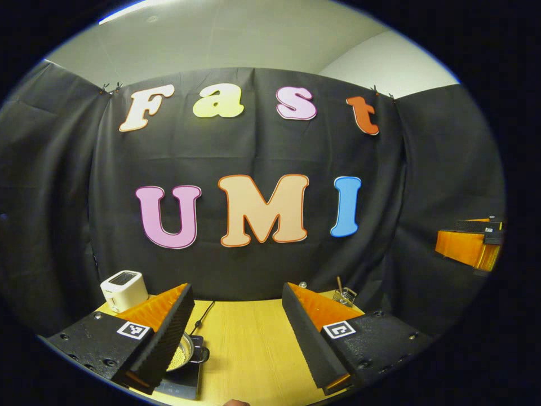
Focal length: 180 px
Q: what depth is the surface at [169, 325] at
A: I'd estimate 6.7 centimetres.
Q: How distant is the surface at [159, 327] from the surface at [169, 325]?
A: Estimated: 0.9 centimetres.
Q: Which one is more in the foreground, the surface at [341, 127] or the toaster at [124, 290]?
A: The toaster at [124, 290].
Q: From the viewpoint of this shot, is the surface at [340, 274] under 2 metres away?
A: yes
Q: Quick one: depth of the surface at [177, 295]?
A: About 10.7 centimetres.
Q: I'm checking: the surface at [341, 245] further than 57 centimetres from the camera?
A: yes
